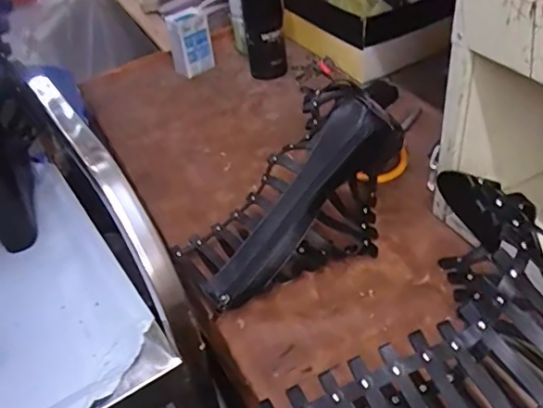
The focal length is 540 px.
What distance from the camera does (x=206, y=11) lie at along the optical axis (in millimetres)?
998

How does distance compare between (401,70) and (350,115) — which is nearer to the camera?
(350,115)

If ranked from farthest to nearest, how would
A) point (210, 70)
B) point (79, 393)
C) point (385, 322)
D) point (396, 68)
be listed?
point (210, 70) > point (396, 68) > point (385, 322) > point (79, 393)

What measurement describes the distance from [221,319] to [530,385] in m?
0.289

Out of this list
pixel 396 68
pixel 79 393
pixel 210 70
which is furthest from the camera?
pixel 210 70

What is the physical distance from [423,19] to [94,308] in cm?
73.1

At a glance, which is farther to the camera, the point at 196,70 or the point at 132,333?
the point at 196,70

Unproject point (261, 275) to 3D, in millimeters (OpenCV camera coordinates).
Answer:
(-10, 75, 568)

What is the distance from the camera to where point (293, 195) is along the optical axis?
0.585 meters

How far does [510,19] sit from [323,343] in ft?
1.112

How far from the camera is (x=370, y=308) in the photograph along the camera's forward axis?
0.566 metres

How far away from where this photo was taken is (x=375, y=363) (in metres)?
0.454

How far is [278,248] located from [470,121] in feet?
0.783

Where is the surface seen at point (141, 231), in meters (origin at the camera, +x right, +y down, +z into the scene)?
(-0.122, 0.026, 0.508)

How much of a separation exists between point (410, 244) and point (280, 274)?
162mm

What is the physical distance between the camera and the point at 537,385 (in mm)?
427

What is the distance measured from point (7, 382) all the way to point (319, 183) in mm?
366

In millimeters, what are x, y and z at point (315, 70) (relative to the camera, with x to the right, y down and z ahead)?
(76, -231, 938)

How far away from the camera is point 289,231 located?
57.3 centimetres

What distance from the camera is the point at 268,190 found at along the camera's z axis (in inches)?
26.14

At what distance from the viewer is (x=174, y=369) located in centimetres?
49.9

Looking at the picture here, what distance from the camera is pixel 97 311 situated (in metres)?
0.564

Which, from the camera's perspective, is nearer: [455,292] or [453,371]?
[453,371]
